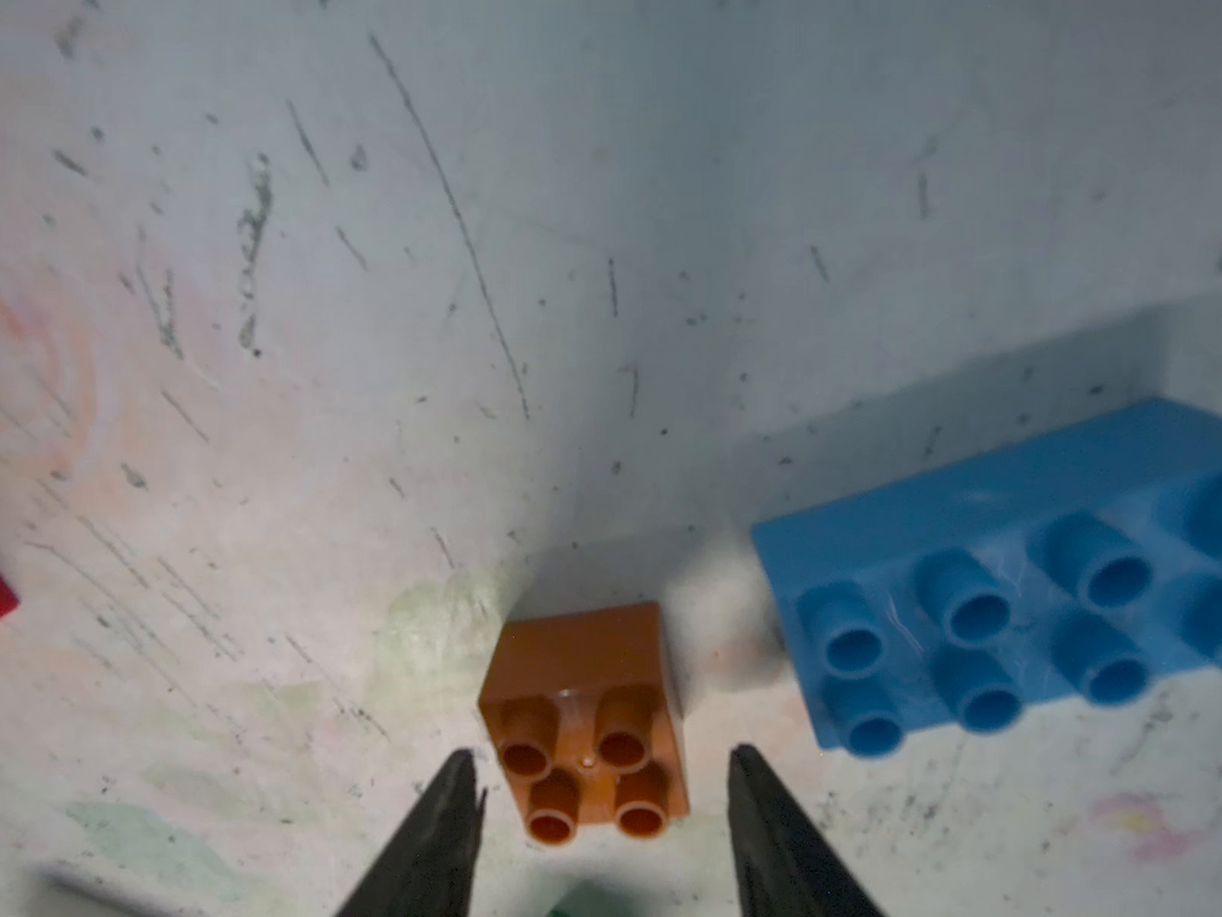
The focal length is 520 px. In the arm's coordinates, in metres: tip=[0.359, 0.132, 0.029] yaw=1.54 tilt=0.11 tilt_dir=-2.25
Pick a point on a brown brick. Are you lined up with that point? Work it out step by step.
Brown brick: pixel (580, 659)
Spot straight below the gripper: (595, 767)
Gap right in the image: about -0.003 m
Gap up in the image: about 0.022 m
Image right, in the arm's axes = (cos(yaw), sin(yaw)) = (cos(1.54), sin(1.54)) = (0.031, 1.000)
Image up, in the arm's axes = (-sin(yaw), cos(yaw)) = (-1.000, 0.031)
Move = gap right * image right + gap up * image up = -0.003 * (0.031, 1.000) + 0.022 * (-1.000, 0.031) = (-0.022, -0.002) m
Target = tip + move = (0.359, 0.132) + (-0.022, -0.002) = (0.337, 0.130) m
Length of the move = sqrt((-0.022)^2 + (-0.002)^2) = 0.022 m
Lined up (within 0.02 m)? 0.022 >= 0.02, so no
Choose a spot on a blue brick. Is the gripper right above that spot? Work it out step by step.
Blue brick: pixel (1042, 570)
Spot straight below the gripper: (595, 767)
Gap right in the image: about 0.063 m
Gap up in the image: about 0.045 m
Image right, in the arm's axes = (cos(yaw), sin(yaw)) = (cos(1.54), sin(1.54)) = (0.031, 1.000)
Image up, in the arm's axes = (-sin(yaw), cos(yaw)) = (-1.000, 0.031)
Move = gap right * image right + gap up * image up = 0.063 * (0.031, 1.000) + 0.045 * (-1.000, 0.031) = (-0.043, 0.064) m
Target = tip + move = (0.359, 0.132) + (-0.043, 0.064) = (0.316, 0.196) m
Length of the move = sqrt((-0.043)^2 + 0.064^2) = 0.077 m
Lined up (within 0.02 m)? 0.077 >= 0.02, so no
